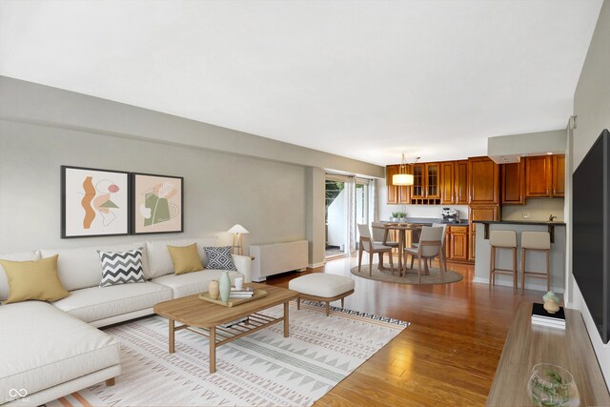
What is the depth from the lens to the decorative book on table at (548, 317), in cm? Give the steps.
Edge pixels: (531, 313), (565, 318)
Real span across the line of sight ≈ 23.9 cm
Apparent span = √((565 − 531)² + (318 − 313)²) = 34 px
Focal length ≈ 340 px
Depth = focal length × real span / apparent span = 340 × 23.9 / 34 = 239.0 cm
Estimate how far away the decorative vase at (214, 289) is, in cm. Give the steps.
Edge pixels: (213, 279), (213, 299)
Real span across the line of sight ≈ 18.0 cm
Apparent span = 299 − 279 = 20 px
Depth = focal length × real span / apparent span = 340 × 18.0 / 20 = 306.0 cm
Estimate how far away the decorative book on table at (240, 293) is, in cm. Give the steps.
Edge pixels: (229, 293), (254, 292)
Real span across the line of sight ≈ 23.8 cm
Apparent span = √((254 − 229)² + (293 − 292)²) = 25 px
Depth = focal length × real span / apparent span = 340 × 23.8 / 25 = 323.7 cm
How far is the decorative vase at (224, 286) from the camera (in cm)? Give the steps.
Edge pixels: (225, 270), (224, 302)
Real span across the line of sight ≈ 28.8 cm
Apparent span = √((225 − 224)² + (302 − 270)²) = 32 px
Depth = focal length × real span / apparent span = 340 × 28.8 / 32 = 306.0 cm
